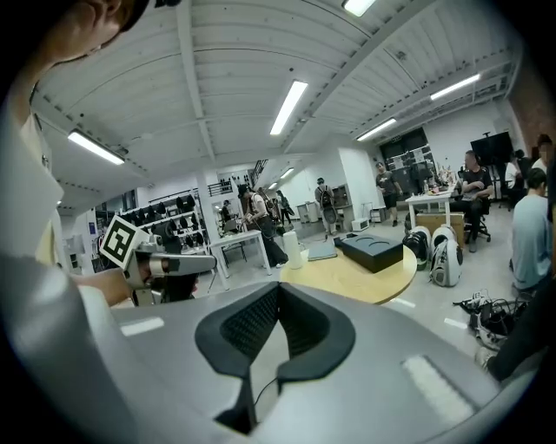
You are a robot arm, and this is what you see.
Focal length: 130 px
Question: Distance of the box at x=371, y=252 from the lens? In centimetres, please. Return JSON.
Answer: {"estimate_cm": 39.9}

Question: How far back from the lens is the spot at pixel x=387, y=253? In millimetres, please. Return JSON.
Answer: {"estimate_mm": 381}

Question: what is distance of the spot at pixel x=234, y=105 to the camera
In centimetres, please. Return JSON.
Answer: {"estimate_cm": 172.7}

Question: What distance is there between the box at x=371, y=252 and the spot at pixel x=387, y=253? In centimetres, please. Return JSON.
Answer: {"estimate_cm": 6.1}

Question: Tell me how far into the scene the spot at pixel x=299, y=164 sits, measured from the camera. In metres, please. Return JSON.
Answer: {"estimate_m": 5.062}

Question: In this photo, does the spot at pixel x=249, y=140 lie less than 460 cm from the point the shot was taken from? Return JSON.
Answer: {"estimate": true}

